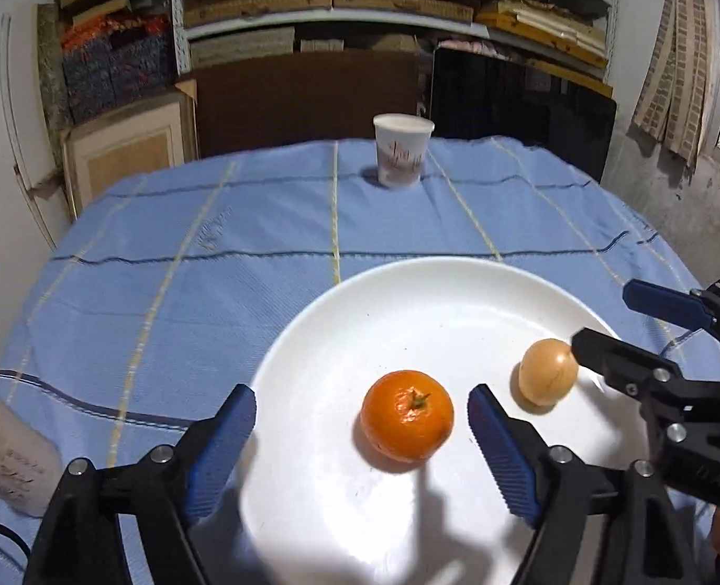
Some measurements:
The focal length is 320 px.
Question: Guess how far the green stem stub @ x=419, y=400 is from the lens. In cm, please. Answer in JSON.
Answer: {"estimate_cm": 14.0}

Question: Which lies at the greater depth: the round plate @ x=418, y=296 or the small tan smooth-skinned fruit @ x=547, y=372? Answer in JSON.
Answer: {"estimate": "round plate"}

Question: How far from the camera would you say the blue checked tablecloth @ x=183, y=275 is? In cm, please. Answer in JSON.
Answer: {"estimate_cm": 26.2}

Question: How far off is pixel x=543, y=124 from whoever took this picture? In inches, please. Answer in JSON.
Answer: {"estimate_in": 42.4}

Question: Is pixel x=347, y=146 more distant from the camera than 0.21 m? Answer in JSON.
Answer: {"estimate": true}

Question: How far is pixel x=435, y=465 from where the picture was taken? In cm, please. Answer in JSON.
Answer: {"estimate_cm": 15.0}

